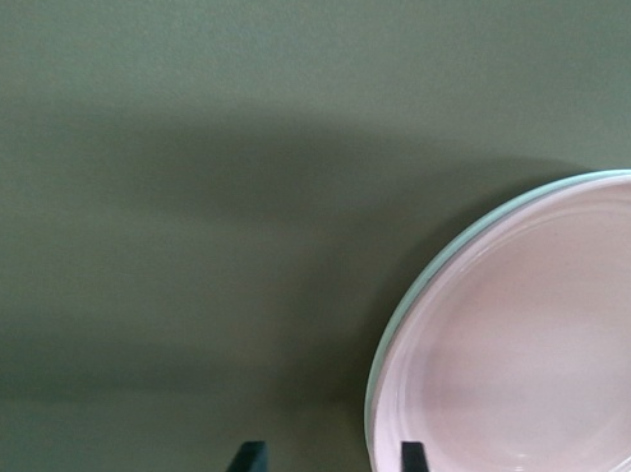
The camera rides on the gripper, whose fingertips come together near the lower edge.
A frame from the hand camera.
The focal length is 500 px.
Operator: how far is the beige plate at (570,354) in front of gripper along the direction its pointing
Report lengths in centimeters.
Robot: 7.4 centimeters
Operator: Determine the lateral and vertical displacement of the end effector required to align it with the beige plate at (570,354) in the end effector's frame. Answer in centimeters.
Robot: right by 10.9 centimeters, up by 2.2 centimeters
